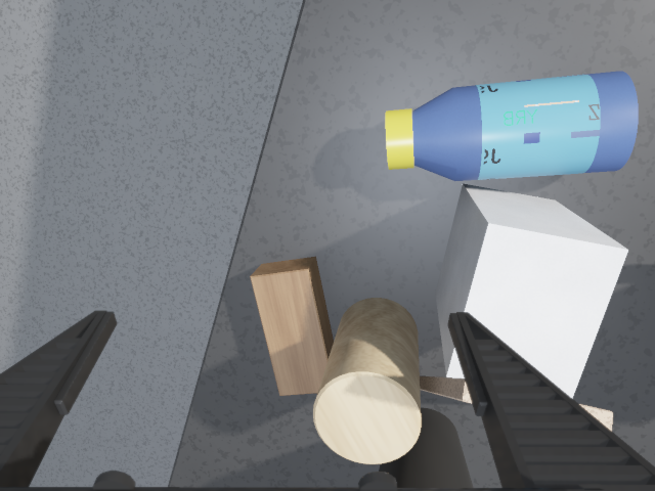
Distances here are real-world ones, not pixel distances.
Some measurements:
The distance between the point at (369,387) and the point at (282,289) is 87 mm.
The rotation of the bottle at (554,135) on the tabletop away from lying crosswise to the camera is 5°.
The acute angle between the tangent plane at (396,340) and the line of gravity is 0°.
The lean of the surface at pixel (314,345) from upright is 90°.
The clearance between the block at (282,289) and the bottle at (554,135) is 73 mm.
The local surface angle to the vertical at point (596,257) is 90°.
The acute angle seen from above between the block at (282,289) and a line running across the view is 79°.
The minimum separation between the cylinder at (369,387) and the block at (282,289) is 4 mm.
